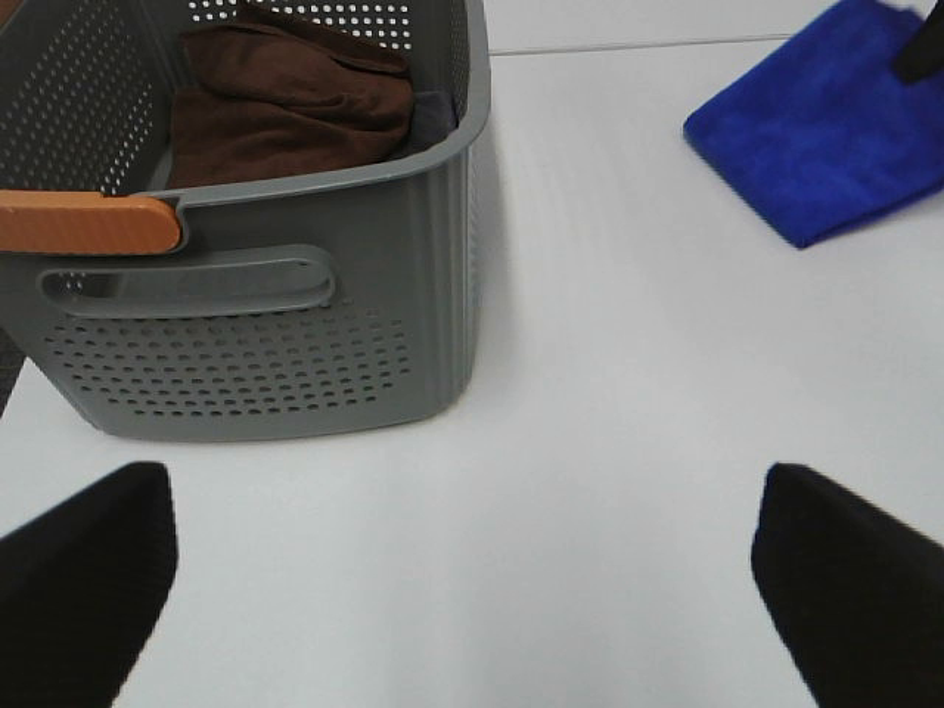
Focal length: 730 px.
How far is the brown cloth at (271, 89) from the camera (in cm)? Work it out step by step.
True size ≈ 19.8 cm
Opposite edges: (174, 99), (411, 75)
Size in the image = sqrt((411 - 174)^2 + (99 - 75)^2) = 238 px
Distance from the camera = focal length * true size / size in the image = 730 * 19.8 / 238 = 60.7 cm
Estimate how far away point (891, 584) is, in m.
0.09
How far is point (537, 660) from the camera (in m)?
0.34
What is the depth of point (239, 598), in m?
0.36
